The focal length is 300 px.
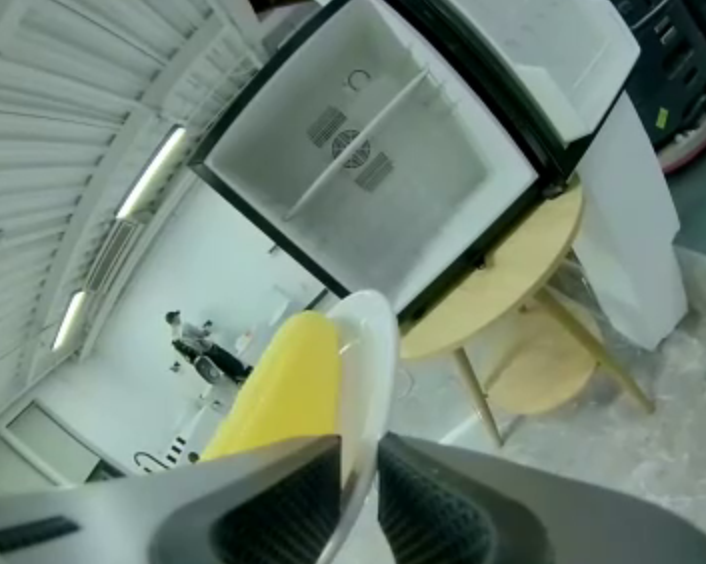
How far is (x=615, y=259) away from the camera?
0.622 m

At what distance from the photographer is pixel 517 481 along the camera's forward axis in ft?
0.217

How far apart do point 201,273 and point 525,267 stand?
13.309 feet

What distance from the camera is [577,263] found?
841 mm

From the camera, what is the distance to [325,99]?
603 millimetres

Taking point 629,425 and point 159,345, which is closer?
point 629,425

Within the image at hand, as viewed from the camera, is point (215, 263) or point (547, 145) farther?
point (215, 263)

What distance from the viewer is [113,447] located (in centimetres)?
384.5

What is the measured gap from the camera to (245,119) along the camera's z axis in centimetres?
43.4

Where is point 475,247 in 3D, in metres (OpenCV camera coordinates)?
(0.213, -0.063, 0.504)

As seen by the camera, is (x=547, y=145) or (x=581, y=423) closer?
(x=547, y=145)

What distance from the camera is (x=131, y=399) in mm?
4066

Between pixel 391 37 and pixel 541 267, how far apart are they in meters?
0.445

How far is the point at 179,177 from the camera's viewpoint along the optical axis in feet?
11.353

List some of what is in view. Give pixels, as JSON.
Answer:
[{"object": "corn", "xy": [271, 383]}]

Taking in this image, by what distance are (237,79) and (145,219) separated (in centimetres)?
215.2

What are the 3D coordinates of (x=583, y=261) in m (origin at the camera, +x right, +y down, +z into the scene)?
(0.706, -0.072, 0.791)

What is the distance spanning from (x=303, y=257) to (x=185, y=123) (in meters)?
3.742
